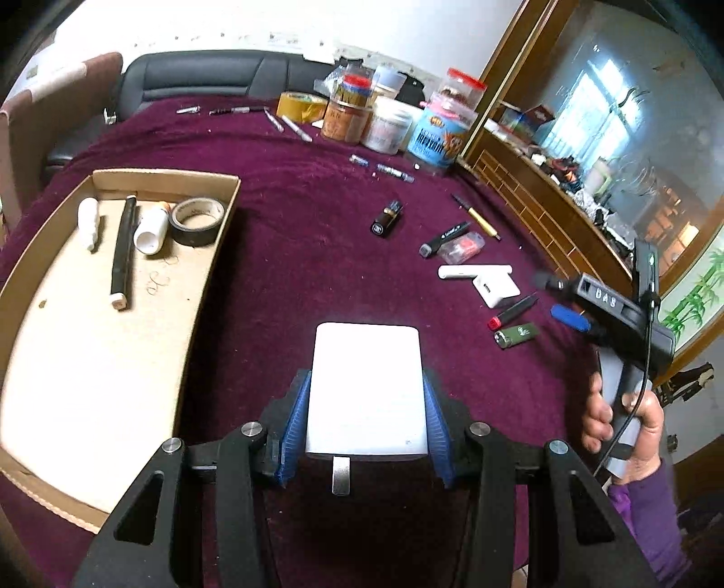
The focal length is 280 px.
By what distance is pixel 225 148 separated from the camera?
330 millimetres

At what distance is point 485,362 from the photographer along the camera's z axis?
0.251 metres

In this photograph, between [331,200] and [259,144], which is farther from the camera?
[259,144]

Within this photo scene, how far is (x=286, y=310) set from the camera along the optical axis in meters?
0.210

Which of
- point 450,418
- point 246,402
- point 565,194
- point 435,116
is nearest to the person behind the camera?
point 450,418

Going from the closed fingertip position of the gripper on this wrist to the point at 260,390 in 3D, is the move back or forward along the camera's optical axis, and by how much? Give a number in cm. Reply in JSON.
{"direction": "forward", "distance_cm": 3.5}

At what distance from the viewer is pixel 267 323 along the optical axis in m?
0.197

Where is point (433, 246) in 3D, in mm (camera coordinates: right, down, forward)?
(83, -70, 315)

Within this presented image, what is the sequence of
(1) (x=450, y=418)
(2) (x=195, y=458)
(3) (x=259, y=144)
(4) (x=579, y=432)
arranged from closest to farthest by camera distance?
(2) (x=195, y=458) < (1) (x=450, y=418) < (4) (x=579, y=432) < (3) (x=259, y=144)

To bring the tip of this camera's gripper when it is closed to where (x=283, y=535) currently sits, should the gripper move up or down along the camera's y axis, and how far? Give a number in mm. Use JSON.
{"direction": "down", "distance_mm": 98}

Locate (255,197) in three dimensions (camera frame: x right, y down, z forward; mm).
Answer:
(-122, -123, 280)

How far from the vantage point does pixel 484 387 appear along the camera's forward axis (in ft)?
0.759

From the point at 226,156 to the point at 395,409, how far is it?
0.389m

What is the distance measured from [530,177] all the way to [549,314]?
914mm

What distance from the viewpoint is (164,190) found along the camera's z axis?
0.216m

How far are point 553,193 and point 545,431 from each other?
1013 mm

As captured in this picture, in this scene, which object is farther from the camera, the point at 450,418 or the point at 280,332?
the point at 280,332

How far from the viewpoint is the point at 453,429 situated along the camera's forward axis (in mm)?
79

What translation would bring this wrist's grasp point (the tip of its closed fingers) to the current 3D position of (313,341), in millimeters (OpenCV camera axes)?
(-37, -8, 72)

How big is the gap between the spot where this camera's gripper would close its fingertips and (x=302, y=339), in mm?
83

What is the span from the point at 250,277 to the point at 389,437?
17.5cm

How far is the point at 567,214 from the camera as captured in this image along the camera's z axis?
0.800 metres

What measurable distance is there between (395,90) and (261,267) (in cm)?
52.9

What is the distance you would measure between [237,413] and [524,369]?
28.1 cm

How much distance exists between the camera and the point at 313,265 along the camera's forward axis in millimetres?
248

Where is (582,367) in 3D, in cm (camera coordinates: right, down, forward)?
(33.0, 9.2, 31.5)

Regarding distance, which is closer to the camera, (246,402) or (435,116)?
(246,402)
